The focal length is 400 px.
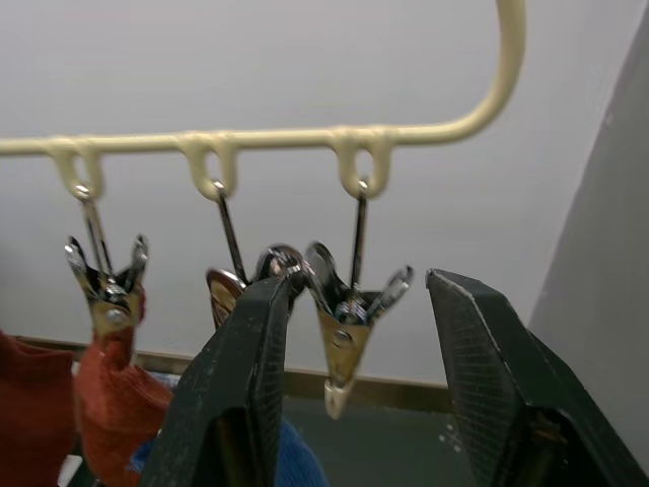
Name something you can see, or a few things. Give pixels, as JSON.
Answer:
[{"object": "free end clip", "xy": [345, 340]}]

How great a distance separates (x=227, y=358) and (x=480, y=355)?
4.7cm

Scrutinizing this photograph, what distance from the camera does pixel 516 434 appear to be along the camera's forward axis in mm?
64

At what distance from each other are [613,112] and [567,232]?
225 mm

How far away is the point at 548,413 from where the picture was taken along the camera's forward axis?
0.060 m

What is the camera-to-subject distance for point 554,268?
2.588 ft

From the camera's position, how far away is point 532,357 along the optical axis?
0.066 metres

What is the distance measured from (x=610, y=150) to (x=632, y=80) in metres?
0.108

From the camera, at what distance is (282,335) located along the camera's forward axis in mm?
91

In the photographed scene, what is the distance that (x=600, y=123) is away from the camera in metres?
0.673

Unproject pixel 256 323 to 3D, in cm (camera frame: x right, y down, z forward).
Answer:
(-1.3, 1.6, 7.6)

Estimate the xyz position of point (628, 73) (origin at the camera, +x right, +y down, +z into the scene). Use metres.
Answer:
(0.475, -0.261, 0.613)

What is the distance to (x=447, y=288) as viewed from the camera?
0.313 ft

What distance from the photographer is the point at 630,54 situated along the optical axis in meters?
0.612

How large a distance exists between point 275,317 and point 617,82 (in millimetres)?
786
